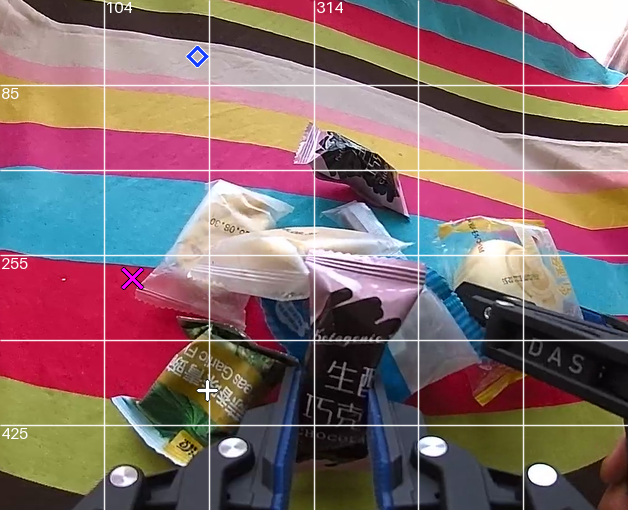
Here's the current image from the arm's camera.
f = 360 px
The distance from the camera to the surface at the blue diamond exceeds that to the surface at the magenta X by 11 cm.
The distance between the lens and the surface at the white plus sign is 12 cm.
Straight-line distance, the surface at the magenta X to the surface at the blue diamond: 22 cm.
